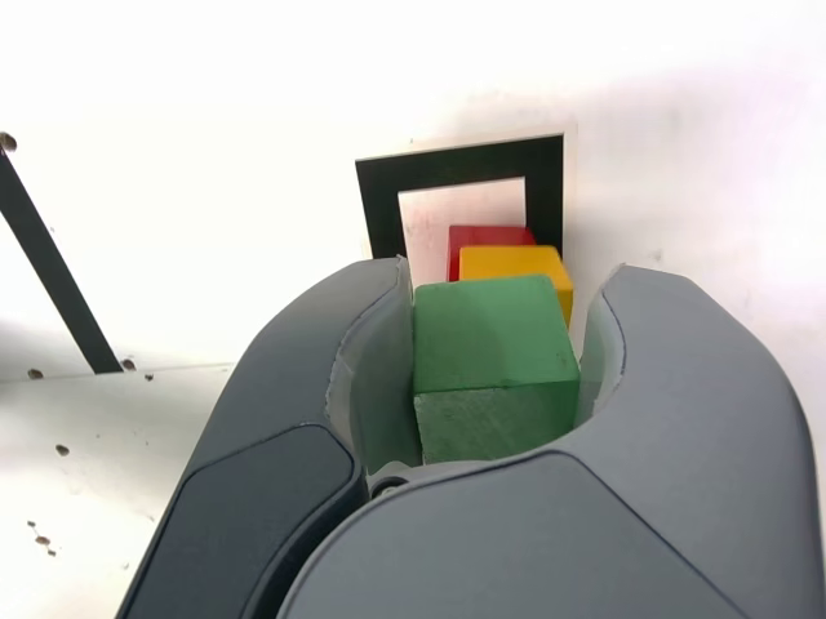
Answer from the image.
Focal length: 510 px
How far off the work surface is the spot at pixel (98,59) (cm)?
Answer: 0.0
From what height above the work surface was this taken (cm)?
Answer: 24.2
